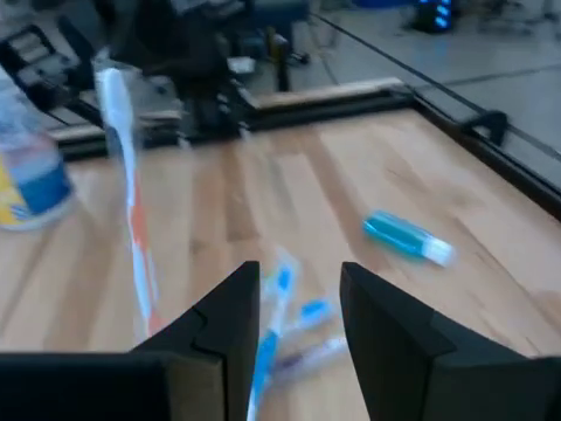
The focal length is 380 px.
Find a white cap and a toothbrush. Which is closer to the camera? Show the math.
White cap: pixel (440, 253), depth ≈ 36.4 cm
Toothbrush: pixel (115, 97), depth ≈ 21.1 cm
Depths: 21.1 < 36.4
Answer: toothbrush
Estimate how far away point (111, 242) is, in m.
0.459
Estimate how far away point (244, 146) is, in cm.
63.8
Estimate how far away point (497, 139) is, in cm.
56.5
